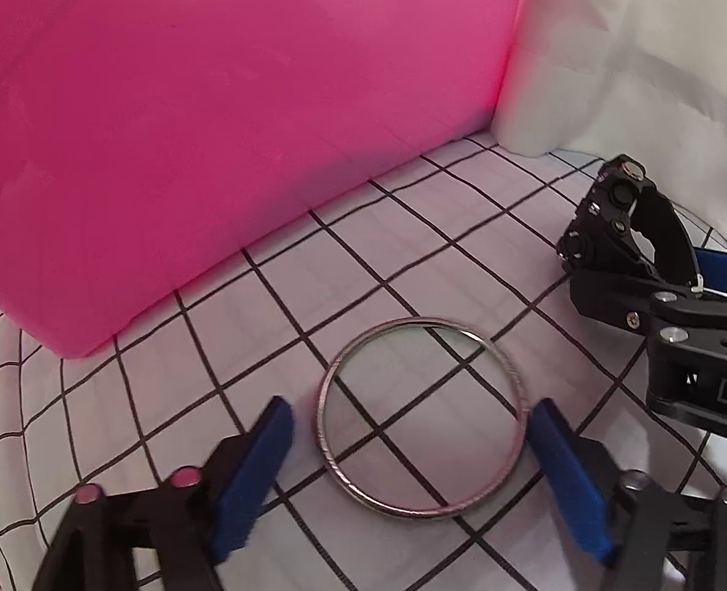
(1) Are the camera and the pink plastic box at (196, 108) separated by more than 70 mm? (Y/N)
Solution: Y
(2) The checked cloth at (289, 288) vs the watch at (619, 213), which is nearer the lens?
Solution: The watch
(3) Please tell me whether the surface at (409, 307) or the surface at (505, 185) is farther from the camera.
Solution: The surface at (505, 185)
(4) the depth at the surface at (302, 537)?
Solution: 97 mm
(5) Estimate depth: the surface at (127, 220).
Solution: 121 mm
(6) quick q: the surface at (440, 566) under 200 mm from the cam? (Y/N)
Solution: Y
